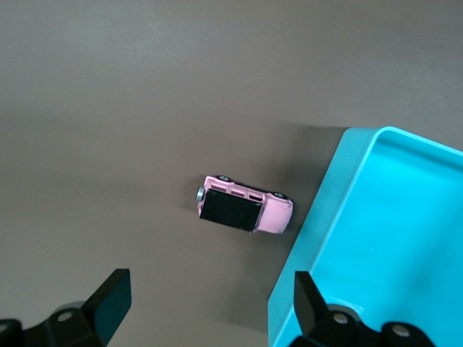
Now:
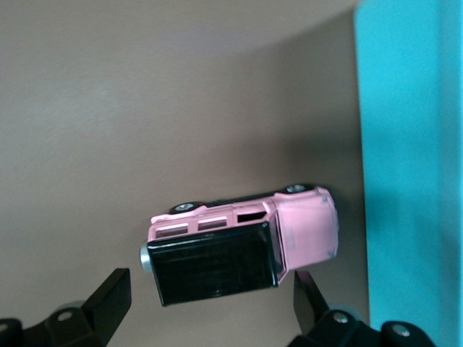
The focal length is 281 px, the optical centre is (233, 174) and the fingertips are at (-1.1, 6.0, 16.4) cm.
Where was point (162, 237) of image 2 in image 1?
[214, 188]
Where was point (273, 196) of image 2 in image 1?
[267, 193]
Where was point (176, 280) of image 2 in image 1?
[211, 210]
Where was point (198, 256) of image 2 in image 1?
[227, 204]
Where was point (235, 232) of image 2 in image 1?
[247, 201]
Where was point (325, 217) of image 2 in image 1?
[286, 214]
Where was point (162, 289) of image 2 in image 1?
[204, 212]
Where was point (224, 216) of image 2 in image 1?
[243, 192]
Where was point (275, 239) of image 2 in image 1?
[260, 212]
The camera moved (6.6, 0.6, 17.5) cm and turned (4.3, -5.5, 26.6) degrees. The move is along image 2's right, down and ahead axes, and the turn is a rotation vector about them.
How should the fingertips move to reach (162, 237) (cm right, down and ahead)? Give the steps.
In image 1: (214, 188)
Lens distortion: small
With the camera's turn undone = (214, 188) rotated by (-4.3, 5.5, -26.6) degrees = (253, 209)
Disparity in x = 253 - 162 = 91 px
Pixels from centre = 253 - 233 = 20 px
Depth = (focal length * move right - pixels from centre * move ahead) / disparity = (281 * 6.6 - 20 * 17.5) / 91 = (1854.6 - 350) / 91 = 1504.6 / 91 = 16.5 cm
Right of the camera = (x - centre x) * depth / focal length = (162 - 233) * 16.5 / 281 = -4.2 cm
Down from the camera = (y - centre y) * depth / focal length = (237 - 174) * 16.5 / 281 = 3.7 cm
Offset = (right, down, depth) - fingertips = (-4.2, 3.7, 16.5) - (-1.1, 6.0, 16.4) = (-3.1, -2.3, 0.1) cm
Would the fingertips close on that exact spot? no
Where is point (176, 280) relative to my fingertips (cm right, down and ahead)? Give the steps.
In image 1: (211, 210)
Lens distortion: small
With the camera's turn undone = (211, 210) rotated by (-4.3, 5.5, -26.6) degrees = (260, 231)
Disparity in x = 260 - 176 = 84 px
Pixels from centre = 260 - 233 = 27 px
Depth = (focal length * move right - pixels from centre * move ahead) / disparity = (281 * 6.6 - 27 * 17.5) / 84 = (1854.6 - 472.5) / 84 = 1382.1 / 84 = 16.5 cm
Right of the camera = (x - centre x) * depth / focal length = (176 - 233) * 16.5 / 281 = -3.3 cm
Down from the camera = (y - centre y) * depth / focal length = (280 - 174) * 16.5 / 281 = 6.2 cm
Offset = (right, down, depth) - fingertips = (-3.3, 6.2, 16.5) - (-1.1, 6.0, 16.4) = (-2.2, 0.2, 0.1) cm
Would the fingertips close on that exact spot? maybe
